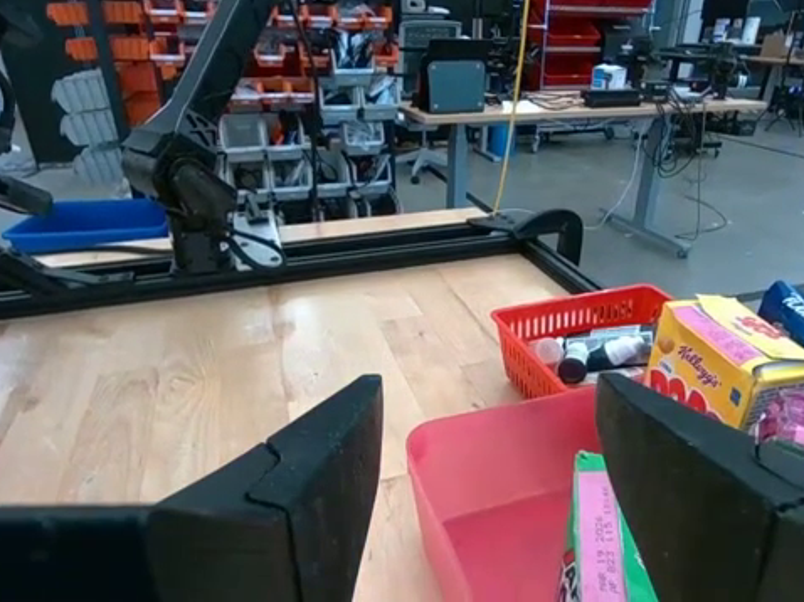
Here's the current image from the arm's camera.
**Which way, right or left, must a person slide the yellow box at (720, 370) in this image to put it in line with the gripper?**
Left.

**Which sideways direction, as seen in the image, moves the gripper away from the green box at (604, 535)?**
Left.

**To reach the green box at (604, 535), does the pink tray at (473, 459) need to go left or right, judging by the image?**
Right.

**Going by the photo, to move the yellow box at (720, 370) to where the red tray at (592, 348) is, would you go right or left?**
Left.

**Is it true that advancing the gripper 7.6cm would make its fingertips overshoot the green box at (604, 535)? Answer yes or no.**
Yes.

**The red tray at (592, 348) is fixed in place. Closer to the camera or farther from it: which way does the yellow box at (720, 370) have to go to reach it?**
Farther.

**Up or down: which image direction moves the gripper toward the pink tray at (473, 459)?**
Down.

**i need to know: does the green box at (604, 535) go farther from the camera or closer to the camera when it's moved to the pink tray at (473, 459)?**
Farther.

